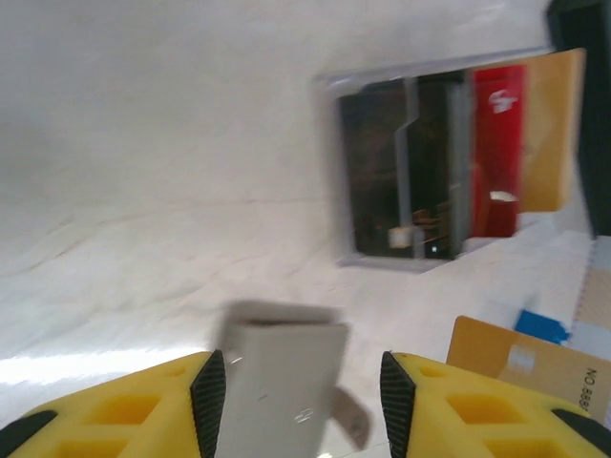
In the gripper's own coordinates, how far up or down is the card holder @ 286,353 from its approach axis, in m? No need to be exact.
The gripper's vertical error to the card holder @ 286,353, expressed in its own frame, is 0.07 metres down.
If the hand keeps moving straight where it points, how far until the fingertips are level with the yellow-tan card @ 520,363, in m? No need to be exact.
The yellow-tan card @ 520,363: 0.04 metres.
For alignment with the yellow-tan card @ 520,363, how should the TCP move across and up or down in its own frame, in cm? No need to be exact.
Move the gripper 9 centimetres to the right and 4 centimetres down.
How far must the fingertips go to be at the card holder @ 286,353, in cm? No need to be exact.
Approximately 11 centimetres.
